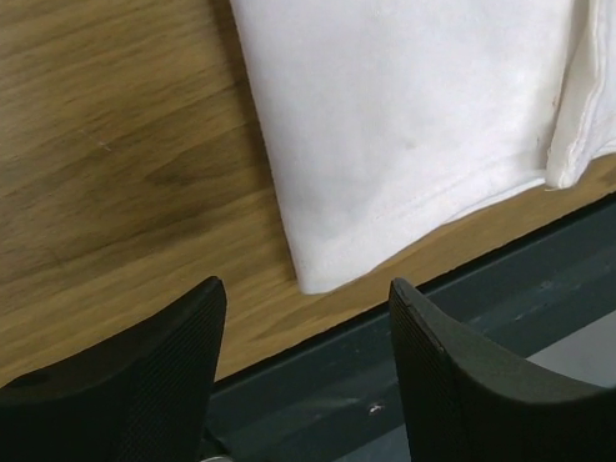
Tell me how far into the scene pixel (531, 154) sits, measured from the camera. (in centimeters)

About 19.9cm

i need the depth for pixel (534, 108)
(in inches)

About 7.3in

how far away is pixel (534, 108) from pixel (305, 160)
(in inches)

About 3.8in

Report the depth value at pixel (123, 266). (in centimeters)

About 16.3cm

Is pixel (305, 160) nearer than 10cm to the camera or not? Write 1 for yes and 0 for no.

0

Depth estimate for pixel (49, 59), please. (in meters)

About 0.117m

